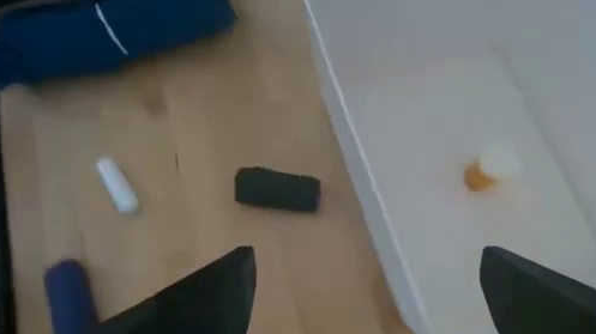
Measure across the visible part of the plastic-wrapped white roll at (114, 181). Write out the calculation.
Actual span ≈ 8.0 cm
Opposite edges: (102, 159), (132, 212)
Span in the image = √((132 - 102)² + (212 - 159)²) = 61 px
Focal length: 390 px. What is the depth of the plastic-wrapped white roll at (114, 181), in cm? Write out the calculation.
Distance = focal length · actual span / span in the image = 390 · 8.0 / 61 = 51.1 cm
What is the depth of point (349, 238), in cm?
48.6
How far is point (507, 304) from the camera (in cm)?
8.9
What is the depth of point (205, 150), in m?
0.52
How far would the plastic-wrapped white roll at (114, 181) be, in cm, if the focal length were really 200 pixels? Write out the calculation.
Distance = focal length · actual span / span in the image = 200 · 8.0 / 61 = 26.2 cm
